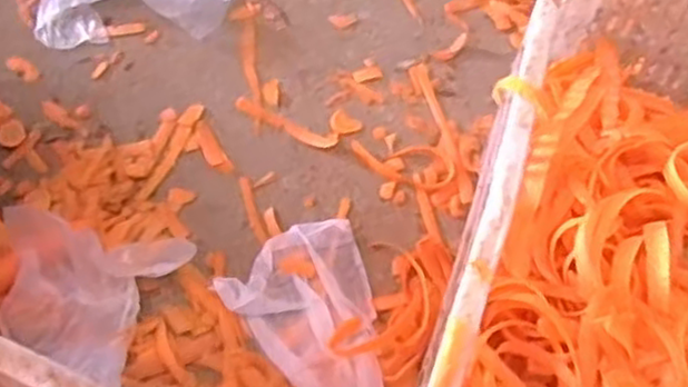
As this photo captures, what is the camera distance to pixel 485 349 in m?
0.552

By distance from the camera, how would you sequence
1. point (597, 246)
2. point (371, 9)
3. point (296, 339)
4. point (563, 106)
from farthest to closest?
point (371, 9) > point (296, 339) > point (563, 106) > point (597, 246)

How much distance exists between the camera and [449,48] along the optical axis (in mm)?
908

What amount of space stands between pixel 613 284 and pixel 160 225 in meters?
0.442

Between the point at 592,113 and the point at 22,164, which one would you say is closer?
the point at 592,113

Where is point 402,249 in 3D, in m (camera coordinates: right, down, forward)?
(0.058, 0.056, 0.792)

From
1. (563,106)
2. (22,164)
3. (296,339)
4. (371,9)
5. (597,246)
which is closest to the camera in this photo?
(597,246)

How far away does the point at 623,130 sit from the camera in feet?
1.999

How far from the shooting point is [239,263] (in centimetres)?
77.7

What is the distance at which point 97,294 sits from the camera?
73.3 centimetres

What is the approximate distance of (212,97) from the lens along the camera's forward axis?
86.9 cm

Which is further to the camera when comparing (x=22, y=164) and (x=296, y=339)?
(x=22, y=164)

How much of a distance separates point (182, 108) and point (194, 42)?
0.090 meters

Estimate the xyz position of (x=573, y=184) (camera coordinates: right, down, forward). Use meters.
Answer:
(0.173, -0.007, 0.607)

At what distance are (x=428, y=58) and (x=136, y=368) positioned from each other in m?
0.463

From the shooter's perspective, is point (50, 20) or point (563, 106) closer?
point (563, 106)

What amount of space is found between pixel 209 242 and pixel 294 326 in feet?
0.402

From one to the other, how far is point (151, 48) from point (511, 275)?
519mm

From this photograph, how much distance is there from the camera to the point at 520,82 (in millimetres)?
568

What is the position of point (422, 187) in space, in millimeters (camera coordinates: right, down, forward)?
(81, -6, 828)

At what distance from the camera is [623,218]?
0.608 meters

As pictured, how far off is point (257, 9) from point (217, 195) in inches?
9.89

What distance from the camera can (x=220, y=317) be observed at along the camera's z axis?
0.752 m
